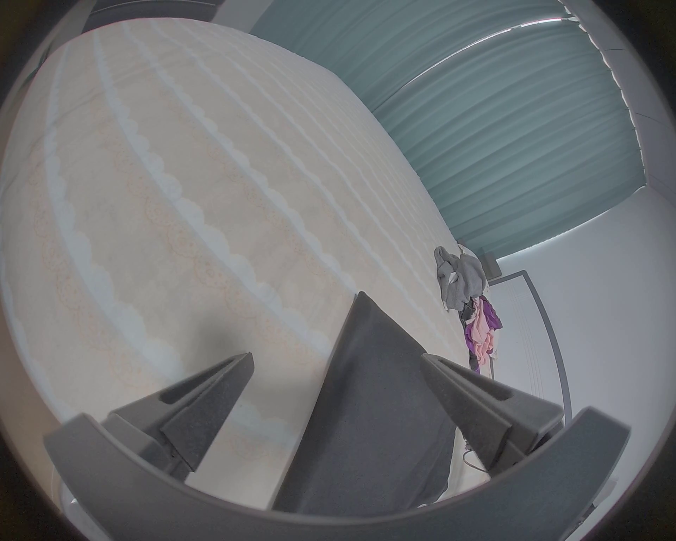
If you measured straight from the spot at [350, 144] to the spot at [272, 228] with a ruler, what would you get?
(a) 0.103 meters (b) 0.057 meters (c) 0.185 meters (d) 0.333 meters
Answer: d
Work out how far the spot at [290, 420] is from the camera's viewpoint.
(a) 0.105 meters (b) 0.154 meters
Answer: a
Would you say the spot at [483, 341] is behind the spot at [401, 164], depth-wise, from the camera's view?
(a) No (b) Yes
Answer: a
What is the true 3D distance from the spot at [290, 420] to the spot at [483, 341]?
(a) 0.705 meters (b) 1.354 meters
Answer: a
